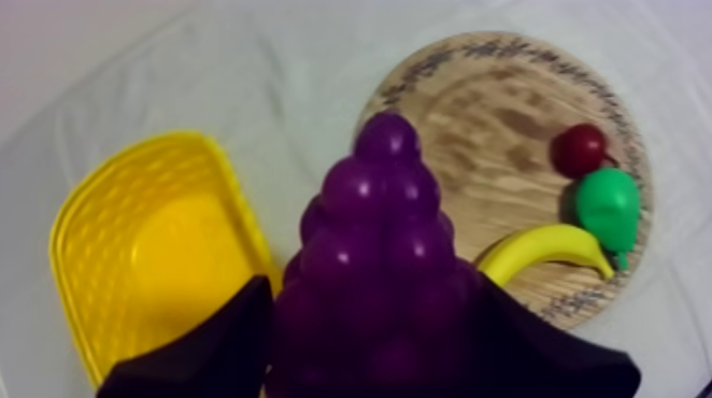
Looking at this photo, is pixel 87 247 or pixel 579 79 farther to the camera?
pixel 579 79

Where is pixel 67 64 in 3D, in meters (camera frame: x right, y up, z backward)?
(-0.385, 0.181, -0.435)

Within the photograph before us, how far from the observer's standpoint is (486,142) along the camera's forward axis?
1.347 feet

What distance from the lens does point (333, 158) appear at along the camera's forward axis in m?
0.417

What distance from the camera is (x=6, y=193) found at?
1.423ft

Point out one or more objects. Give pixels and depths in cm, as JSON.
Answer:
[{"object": "banana", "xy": [546, 249], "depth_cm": 34.6}]

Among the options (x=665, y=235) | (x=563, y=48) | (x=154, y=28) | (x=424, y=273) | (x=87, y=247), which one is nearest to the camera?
(x=424, y=273)

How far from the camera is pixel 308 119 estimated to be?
43.0 centimetres

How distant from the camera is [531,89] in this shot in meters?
0.420

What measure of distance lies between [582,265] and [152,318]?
1.438ft

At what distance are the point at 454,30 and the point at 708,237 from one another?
0.403 m

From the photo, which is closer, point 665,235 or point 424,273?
point 424,273

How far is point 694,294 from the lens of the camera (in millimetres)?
353

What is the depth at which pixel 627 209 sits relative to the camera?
12.77 inches

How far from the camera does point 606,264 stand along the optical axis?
356 millimetres

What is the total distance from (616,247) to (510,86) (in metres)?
0.205

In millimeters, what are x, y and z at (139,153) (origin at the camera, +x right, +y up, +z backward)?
(-184, 39, -318)

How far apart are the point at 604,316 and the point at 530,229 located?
134 millimetres
